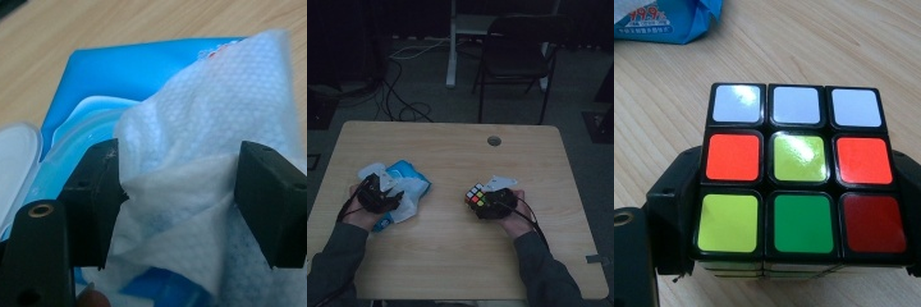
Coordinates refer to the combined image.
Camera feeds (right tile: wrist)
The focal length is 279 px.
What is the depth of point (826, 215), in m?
0.064
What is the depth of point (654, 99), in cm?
18.8
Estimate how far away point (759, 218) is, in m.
0.064
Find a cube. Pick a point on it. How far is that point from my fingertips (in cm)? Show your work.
Where the fingertips would meet: pixel (784, 169), depth ≈ 11.2 cm
Cube: pixel (797, 171), depth ≈ 7.0 cm
Forward = object depth − fingertip depth = 7.0 − 11.2 = -4.2 cm
Right of the fingertips ≈ 0.0 cm
Down from the fingertips ≈ -0.2 cm
Straight-line distance = √(forward² + right² + down²) = √((-4.2)² + 0.0² + (-0.2)²) = 4.2 cm
